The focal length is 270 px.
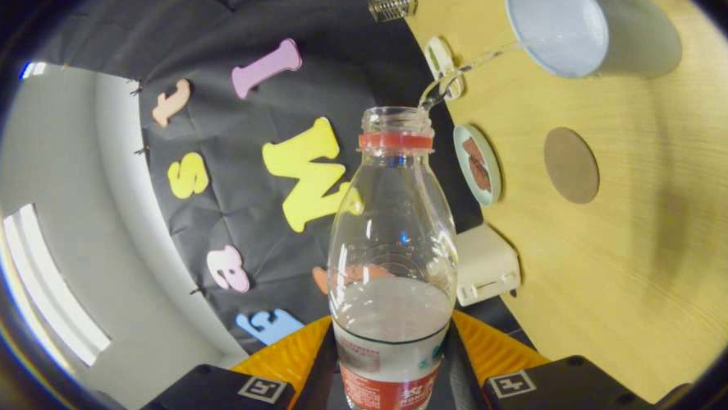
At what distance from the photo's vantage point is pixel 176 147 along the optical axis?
917 mm

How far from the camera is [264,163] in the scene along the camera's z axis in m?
0.847

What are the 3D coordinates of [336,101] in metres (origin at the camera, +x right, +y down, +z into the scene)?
(-0.085, -0.350, 0.741)

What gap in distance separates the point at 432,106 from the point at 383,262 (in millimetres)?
696

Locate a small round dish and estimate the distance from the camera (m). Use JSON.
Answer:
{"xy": [478, 165], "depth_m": 0.494}

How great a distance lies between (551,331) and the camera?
382mm

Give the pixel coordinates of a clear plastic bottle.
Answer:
(391, 262)

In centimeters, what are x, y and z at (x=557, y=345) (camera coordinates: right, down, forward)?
(37.6, 32.3, 35.7)

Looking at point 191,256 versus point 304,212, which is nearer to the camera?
point 304,212

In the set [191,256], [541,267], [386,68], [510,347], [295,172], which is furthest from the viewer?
[191,256]

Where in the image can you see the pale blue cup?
[558, 22]

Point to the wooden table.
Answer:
(658, 229)

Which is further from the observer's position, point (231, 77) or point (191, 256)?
point (191, 256)

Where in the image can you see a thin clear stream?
(478, 61)

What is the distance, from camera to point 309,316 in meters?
0.952

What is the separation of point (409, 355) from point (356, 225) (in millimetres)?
69

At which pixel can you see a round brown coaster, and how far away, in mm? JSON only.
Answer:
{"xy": [571, 165], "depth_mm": 231}

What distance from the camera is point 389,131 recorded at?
98 mm

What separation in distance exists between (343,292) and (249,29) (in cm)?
110.2

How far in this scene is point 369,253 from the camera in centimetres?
9.9

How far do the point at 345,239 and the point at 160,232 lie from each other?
1.844m

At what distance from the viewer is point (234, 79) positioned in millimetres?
788

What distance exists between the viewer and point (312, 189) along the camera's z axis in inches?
32.40
